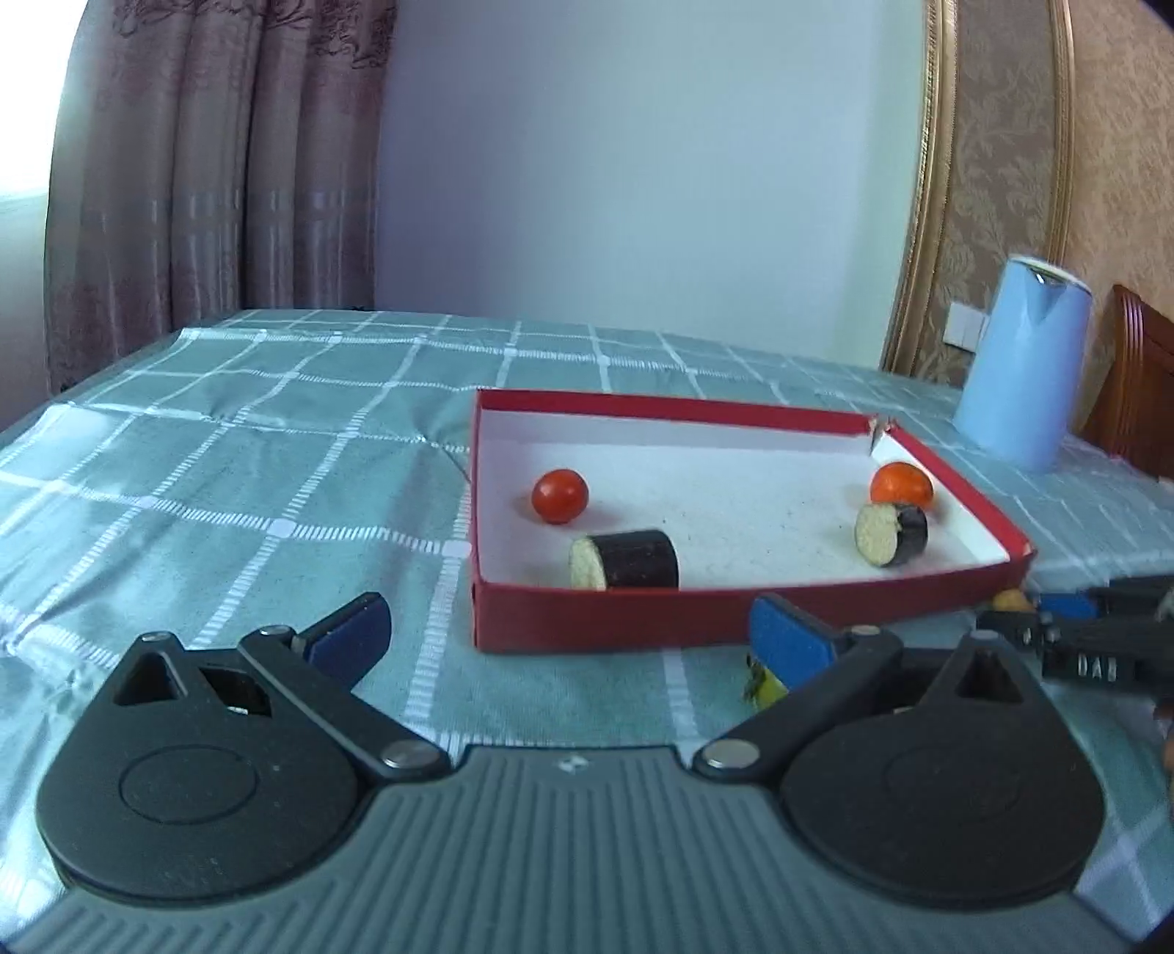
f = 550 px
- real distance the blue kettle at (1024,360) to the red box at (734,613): 54.0 cm.
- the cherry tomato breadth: 2.9 cm.
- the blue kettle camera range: 44.9 cm.
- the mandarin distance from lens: 30.8 cm.
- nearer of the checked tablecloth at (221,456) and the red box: The red box.
